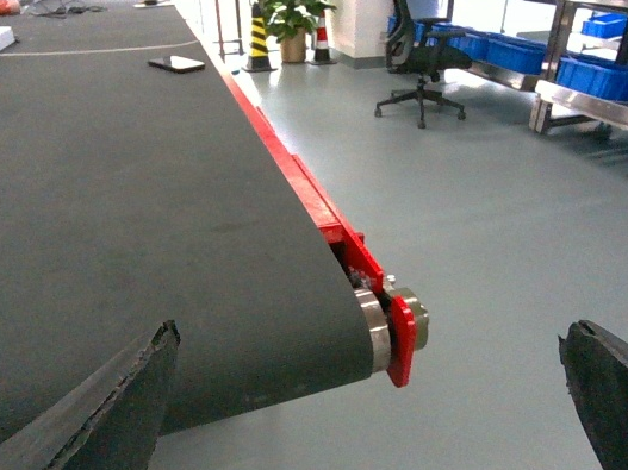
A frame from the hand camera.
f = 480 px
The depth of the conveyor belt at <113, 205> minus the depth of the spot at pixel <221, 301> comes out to 0.164 meters.
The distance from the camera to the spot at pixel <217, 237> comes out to 0.547 meters.
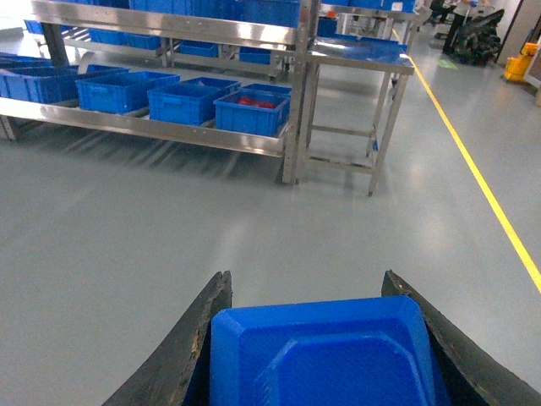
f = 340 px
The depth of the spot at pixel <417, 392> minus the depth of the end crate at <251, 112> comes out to -1.745 meters.
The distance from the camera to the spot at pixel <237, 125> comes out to 1.860 meters.
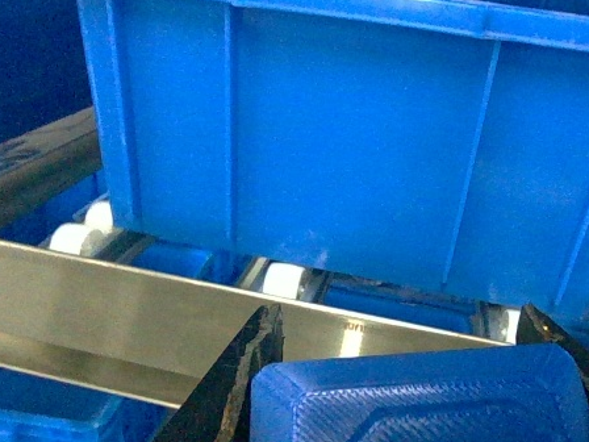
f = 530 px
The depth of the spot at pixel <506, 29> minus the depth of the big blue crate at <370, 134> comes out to -0.047 meters.
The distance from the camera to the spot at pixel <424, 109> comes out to 0.261 meters.
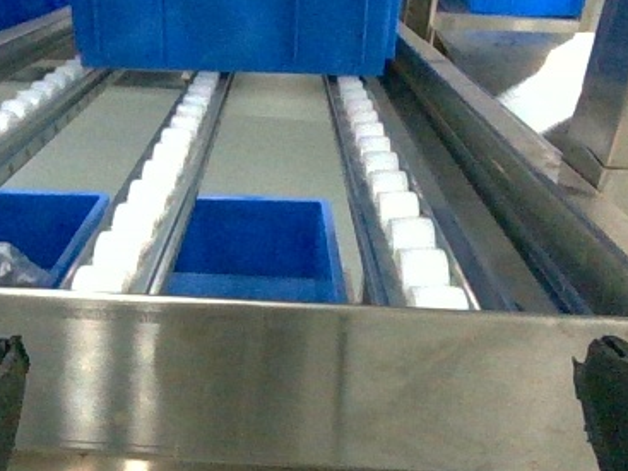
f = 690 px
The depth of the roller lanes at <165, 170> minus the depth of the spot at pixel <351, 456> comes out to 0.188 meters.
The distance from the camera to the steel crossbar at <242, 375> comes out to 0.243 meters.
